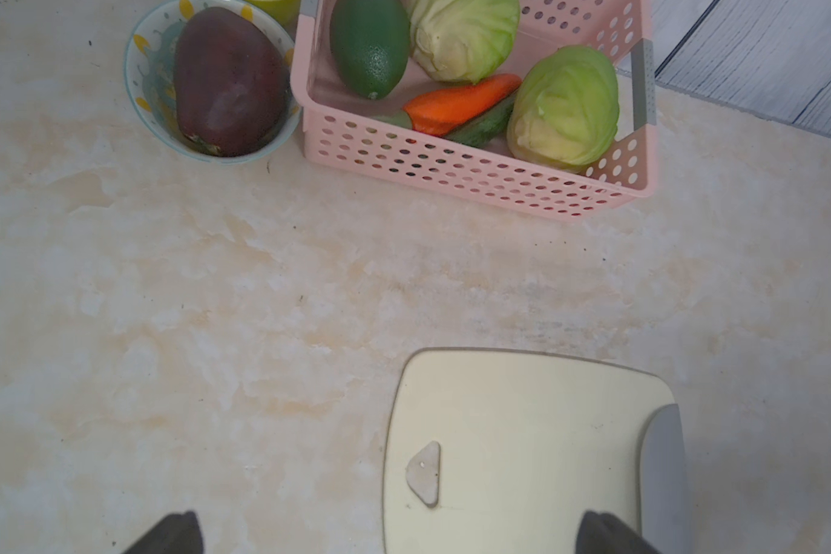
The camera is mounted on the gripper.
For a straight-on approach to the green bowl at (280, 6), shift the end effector 7cm left and 12cm up.
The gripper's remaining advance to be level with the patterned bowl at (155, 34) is 26cm.
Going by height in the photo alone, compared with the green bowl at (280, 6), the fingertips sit lower.
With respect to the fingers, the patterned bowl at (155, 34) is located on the left.
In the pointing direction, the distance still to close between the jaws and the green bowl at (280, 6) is 30cm.
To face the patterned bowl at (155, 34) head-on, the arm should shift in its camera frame up.
